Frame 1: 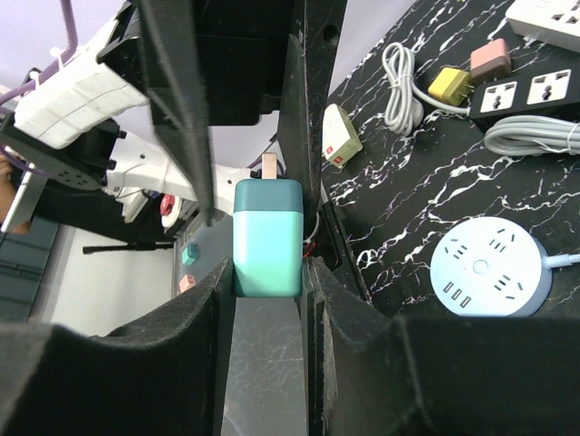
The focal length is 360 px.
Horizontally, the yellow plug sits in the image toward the right.
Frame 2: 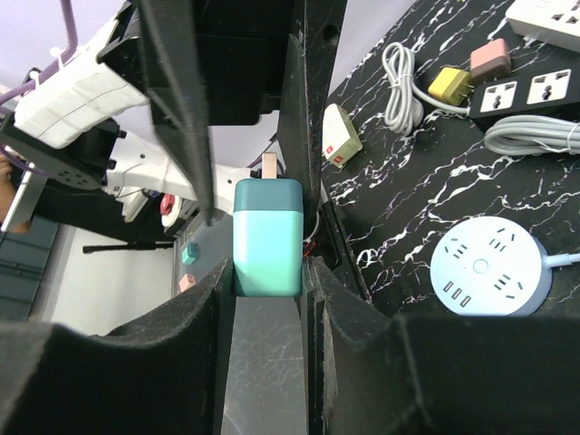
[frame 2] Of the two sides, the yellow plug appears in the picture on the right.
